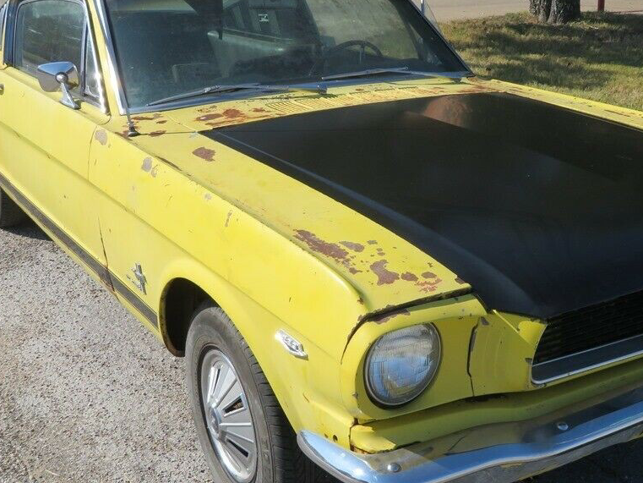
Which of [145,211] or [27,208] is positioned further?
[27,208]

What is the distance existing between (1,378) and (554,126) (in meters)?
2.50

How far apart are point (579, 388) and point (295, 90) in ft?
5.91

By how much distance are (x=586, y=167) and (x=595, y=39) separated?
733cm

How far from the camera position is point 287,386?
2.26 meters

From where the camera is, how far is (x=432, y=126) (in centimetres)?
317

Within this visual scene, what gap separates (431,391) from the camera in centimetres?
211

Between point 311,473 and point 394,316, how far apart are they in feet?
2.34

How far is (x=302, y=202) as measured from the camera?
2.49m

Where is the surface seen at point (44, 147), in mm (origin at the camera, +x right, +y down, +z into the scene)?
(-1175, -399, 3682)

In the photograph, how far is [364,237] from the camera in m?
2.28

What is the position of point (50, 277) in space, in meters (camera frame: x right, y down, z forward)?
(-1.43, 0.19, 4.56)

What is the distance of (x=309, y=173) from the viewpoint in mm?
2693

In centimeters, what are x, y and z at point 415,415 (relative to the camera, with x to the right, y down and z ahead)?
(24, 44, 213)

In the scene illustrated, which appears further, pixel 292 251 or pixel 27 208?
pixel 27 208

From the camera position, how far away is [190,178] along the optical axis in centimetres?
268

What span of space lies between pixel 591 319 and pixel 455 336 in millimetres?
464

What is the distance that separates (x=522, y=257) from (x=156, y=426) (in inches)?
67.6

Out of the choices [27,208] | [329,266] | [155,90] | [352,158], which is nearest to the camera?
[329,266]

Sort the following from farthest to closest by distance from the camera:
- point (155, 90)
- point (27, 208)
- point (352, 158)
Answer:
1. point (27, 208)
2. point (155, 90)
3. point (352, 158)

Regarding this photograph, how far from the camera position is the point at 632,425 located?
224 cm

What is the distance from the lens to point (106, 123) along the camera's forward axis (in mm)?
3218

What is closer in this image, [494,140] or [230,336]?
[230,336]
